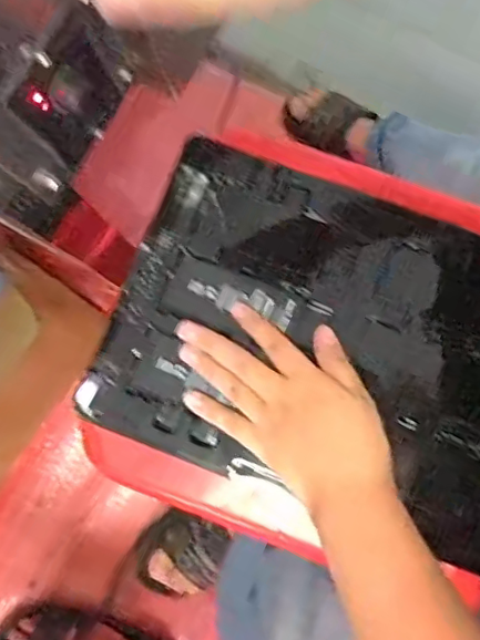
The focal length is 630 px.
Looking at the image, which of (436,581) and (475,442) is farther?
(475,442)

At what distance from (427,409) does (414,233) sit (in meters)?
0.132

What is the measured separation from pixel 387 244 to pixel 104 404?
240 mm

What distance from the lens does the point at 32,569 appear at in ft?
3.304

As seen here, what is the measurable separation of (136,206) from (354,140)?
1.802 feet

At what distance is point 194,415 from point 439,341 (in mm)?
188

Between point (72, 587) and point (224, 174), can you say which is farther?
point (72, 587)

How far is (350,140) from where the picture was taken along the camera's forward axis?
0.942 metres

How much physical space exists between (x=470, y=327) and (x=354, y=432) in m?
0.134

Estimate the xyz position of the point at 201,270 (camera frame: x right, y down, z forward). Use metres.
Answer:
(-0.028, -0.038, 0.479)

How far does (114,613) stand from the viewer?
37.44 inches

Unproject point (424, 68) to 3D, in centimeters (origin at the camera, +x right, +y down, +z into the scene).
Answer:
(31.2, -42.8, 101.2)

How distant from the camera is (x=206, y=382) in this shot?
0.462 metres

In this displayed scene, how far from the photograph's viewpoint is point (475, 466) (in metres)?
0.443

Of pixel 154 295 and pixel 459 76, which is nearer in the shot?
pixel 154 295

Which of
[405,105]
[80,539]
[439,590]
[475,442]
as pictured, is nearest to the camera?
[439,590]

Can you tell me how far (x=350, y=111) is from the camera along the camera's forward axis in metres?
0.947

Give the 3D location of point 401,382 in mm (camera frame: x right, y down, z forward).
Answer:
(120, 45, 463)

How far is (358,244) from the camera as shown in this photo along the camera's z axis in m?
0.476

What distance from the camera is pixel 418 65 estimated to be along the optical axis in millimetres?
1010

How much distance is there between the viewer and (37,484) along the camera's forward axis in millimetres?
980

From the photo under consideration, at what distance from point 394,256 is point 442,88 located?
0.691 meters

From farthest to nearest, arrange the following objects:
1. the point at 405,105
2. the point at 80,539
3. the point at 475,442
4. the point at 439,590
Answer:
the point at 405,105 > the point at 80,539 > the point at 475,442 > the point at 439,590
